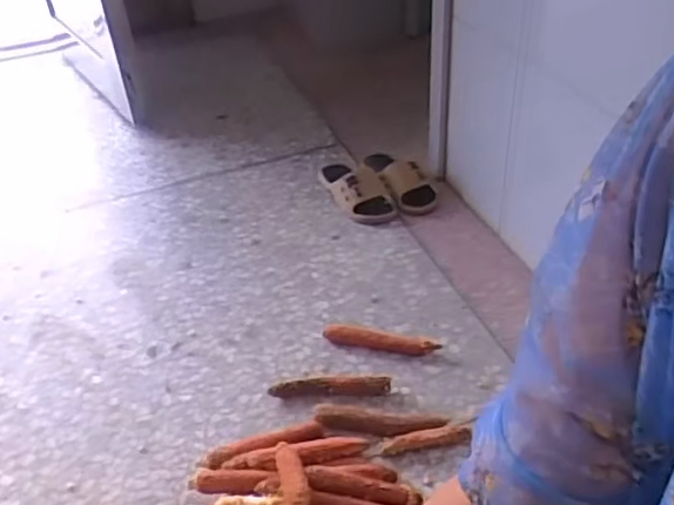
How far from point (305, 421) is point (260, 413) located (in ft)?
0.263

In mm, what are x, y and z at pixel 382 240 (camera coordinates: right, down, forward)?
(102, -28, 1549)

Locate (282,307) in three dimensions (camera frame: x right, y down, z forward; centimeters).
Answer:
(-11.0, 11.0, 138.0)

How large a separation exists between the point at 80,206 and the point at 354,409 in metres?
0.968

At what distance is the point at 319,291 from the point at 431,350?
275 mm

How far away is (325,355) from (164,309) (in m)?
0.366

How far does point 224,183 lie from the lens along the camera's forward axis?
1.780m

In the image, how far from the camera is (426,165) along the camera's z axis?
174.2 cm

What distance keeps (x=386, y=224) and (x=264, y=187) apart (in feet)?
1.161

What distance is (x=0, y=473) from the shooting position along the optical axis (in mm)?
1096

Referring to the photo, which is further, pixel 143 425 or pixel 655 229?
pixel 143 425

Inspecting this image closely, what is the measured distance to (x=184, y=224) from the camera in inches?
65.25

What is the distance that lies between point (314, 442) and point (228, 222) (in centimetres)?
72.0

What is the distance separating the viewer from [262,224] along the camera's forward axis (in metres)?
1.628

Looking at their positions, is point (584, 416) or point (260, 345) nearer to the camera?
point (584, 416)

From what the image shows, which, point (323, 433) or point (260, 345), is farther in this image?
point (260, 345)

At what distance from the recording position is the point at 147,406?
1185 mm

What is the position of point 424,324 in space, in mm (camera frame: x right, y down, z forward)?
(166, 137, 1295)

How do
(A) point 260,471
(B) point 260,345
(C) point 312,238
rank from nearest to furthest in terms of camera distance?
(A) point 260,471, (B) point 260,345, (C) point 312,238

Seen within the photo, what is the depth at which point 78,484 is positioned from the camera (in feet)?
3.537

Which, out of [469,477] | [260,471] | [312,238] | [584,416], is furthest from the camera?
[312,238]

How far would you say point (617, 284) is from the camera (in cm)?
24.5

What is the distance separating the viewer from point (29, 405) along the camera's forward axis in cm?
121.6
